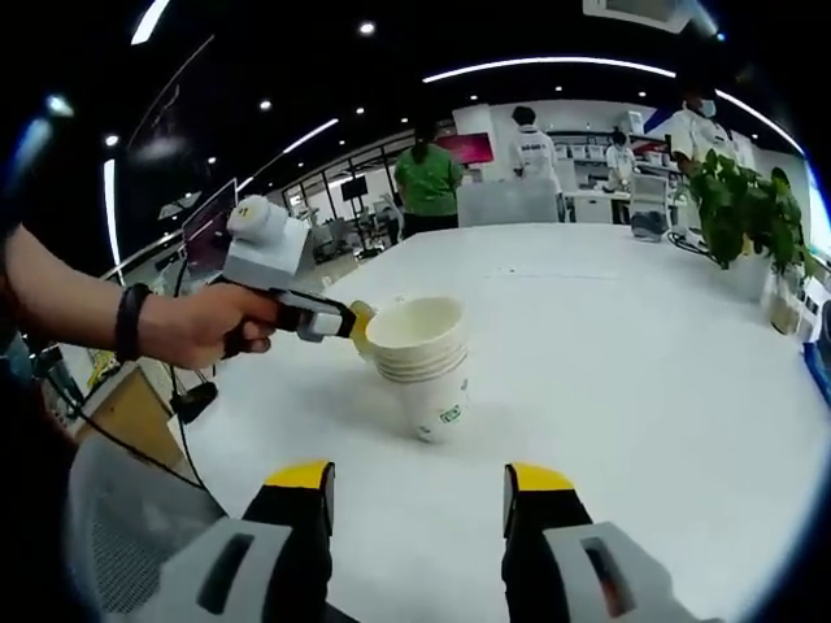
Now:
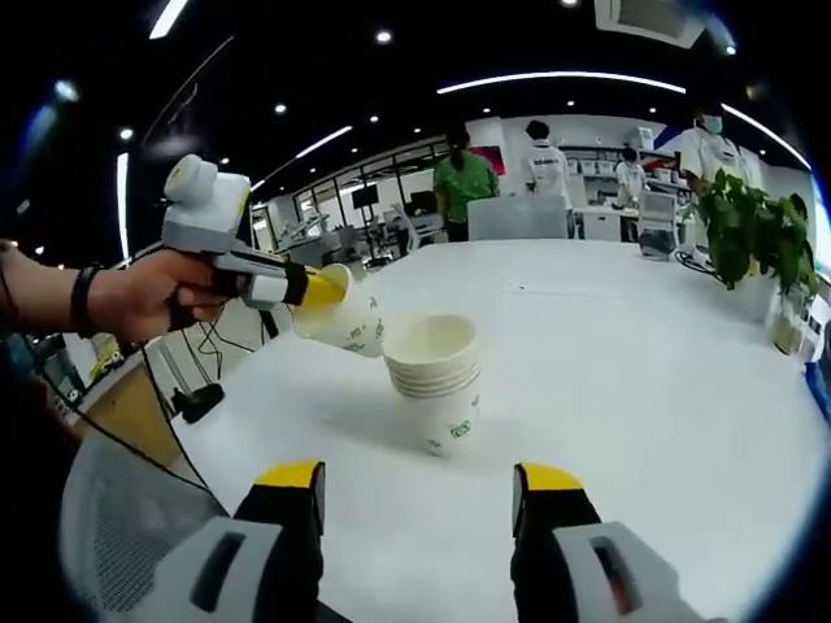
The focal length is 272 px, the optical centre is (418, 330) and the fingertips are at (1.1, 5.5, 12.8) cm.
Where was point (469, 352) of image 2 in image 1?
[455, 334]
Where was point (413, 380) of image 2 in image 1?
[397, 365]
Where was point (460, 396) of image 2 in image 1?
[448, 380]
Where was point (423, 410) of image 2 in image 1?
[411, 396]
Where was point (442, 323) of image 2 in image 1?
[428, 306]
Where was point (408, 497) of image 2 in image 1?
[400, 486]
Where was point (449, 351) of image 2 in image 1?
[434, 332]
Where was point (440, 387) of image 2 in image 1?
[426, 370]
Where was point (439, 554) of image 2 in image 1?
[432, 544]
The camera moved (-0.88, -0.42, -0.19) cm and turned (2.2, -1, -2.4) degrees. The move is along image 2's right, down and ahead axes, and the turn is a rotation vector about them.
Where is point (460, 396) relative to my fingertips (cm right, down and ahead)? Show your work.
Same point in image 1: (448, 380)
Lens distortion: small
Corrected for the turn = (448, 380) rotated by (-2.2, 1, 2.4) degrees = (451, 392)
Shift in x = 451 − 460 = -9 px, too small to triangulate
Estimated depth ≈ 20.1 cm
Right of the camera ≈ 3.2 cm
Down from the camera ≈ 5.0 cm
From the fingertips = (right, down, depth) − fingertips = (3.2, 5.0, 20.1) − (1.1, 5.5, 12.8) = (2.1, -0.5, 7.3) cm
If I closed now, would that point be between the fingertips? no
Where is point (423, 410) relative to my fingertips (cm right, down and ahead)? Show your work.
Same point in image 1: (411, 396)
Lens distortion: too large to triangulate
Estimated depth ≈ 21.2 cm
Right of the camera ≈ 0.5 cm
Down from the camera ≈ 6.4 cm
From the fingertips = (right, down, depth) − fingertips = (0.5, 6.4, 21.2) − (1.1, 5.5, 12.8) = (-0.6, 0.9, 8.4) cm
If I closed now, would that point be between the fingertips? no
